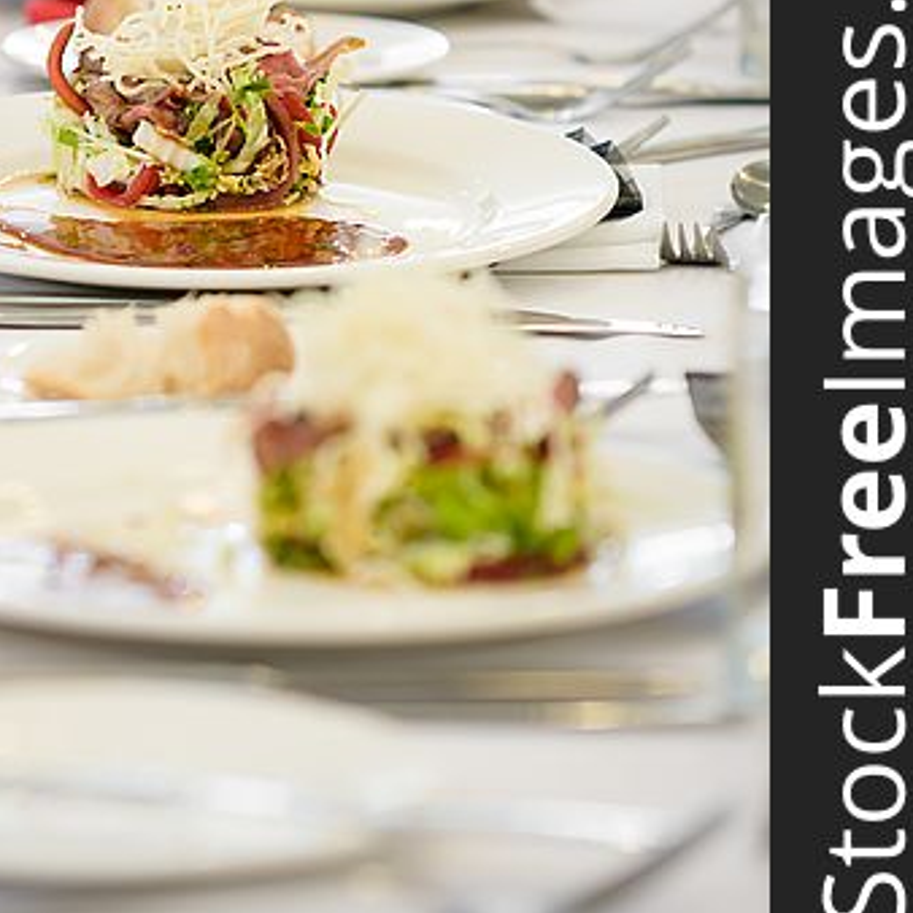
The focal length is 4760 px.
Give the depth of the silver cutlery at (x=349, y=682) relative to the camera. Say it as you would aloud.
one hundred twenty-seven centimetres
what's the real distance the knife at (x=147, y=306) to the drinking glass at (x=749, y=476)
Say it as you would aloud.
thirty-seven centimetres
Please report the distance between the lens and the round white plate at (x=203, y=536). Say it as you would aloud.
one hundred thirty-two centimetres
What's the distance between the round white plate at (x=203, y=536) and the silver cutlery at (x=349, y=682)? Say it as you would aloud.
eight centimetres
